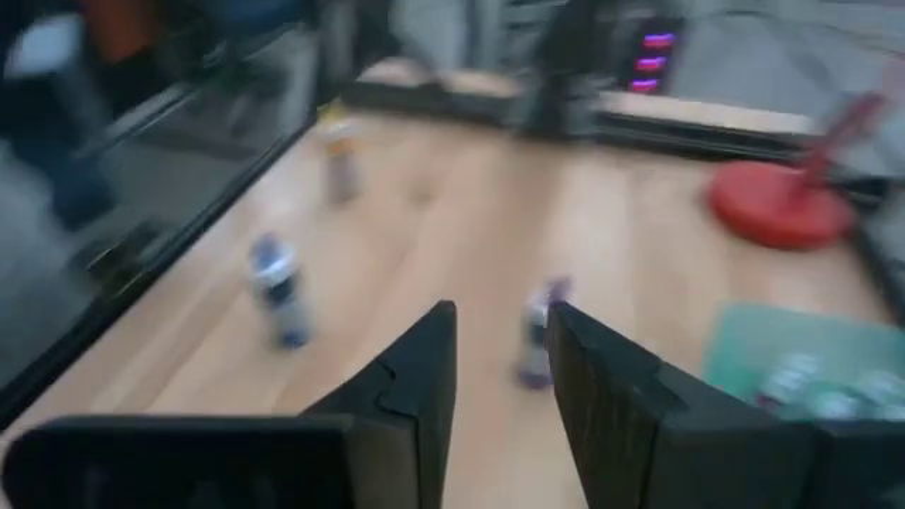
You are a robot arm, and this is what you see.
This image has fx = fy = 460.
The approach-axis offset between the TCP and the bottle @ (275,275) is 23 centimeters.
I need to move sideways to line up with the bottle @ (275,275), and the move is 15 centimeters left.
